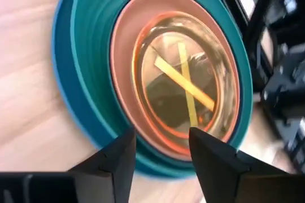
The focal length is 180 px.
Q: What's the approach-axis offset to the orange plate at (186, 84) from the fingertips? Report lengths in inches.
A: 4.0 inches
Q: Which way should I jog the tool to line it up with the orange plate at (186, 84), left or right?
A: right
